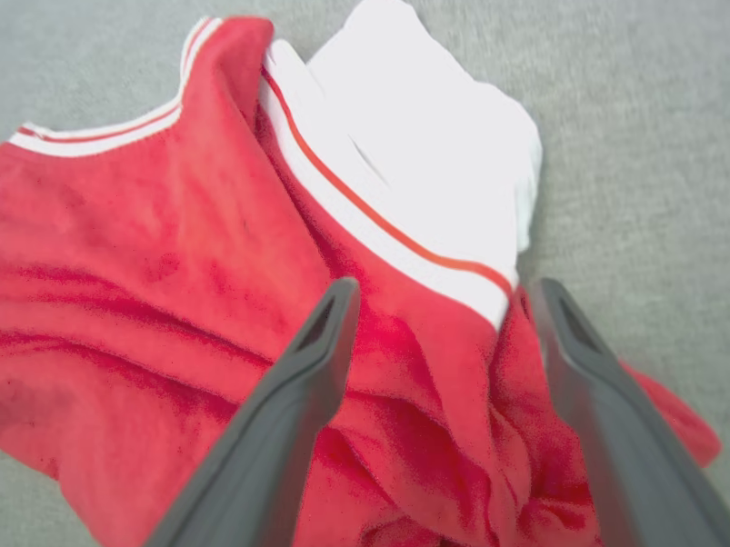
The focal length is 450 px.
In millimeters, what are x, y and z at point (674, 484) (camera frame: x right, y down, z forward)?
(43, 30, 55)

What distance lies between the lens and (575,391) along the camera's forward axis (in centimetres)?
7.5

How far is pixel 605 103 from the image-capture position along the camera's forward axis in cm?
14.4

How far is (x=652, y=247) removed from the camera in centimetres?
12.7

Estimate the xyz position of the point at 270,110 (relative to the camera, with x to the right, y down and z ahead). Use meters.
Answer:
(-0.038, -0.066, 0.186)

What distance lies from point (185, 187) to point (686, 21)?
199 millimetres

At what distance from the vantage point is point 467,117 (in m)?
0.158

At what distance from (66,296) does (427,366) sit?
16.2 cm

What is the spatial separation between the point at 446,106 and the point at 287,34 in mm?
99

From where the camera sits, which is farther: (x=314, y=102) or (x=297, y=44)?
(x=297, y=44)

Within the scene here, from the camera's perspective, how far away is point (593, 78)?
0.148 m

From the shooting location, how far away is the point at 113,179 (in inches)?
8.77

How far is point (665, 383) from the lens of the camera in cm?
11.9

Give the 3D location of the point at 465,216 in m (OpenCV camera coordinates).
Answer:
(0.033, -0.019, 0.143)

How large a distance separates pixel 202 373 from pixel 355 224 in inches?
2.91

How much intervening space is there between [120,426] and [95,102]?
0.590ft

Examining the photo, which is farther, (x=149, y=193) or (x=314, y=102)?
(x=149, y=193)

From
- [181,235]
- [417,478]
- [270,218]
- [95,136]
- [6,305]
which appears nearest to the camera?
[417,478]

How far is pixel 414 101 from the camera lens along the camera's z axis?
0.171 metres

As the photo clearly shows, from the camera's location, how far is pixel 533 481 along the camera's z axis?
0.116 metres

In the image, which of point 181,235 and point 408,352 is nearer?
point 408,352

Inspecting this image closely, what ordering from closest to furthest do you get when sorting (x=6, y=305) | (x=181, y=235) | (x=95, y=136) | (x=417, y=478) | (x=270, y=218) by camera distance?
(x=417, y=478)
(x=270, y=218)
(x=181, y=235)
(x=6, y=305)
(x=95, y=136)

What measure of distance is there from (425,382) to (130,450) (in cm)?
11.1
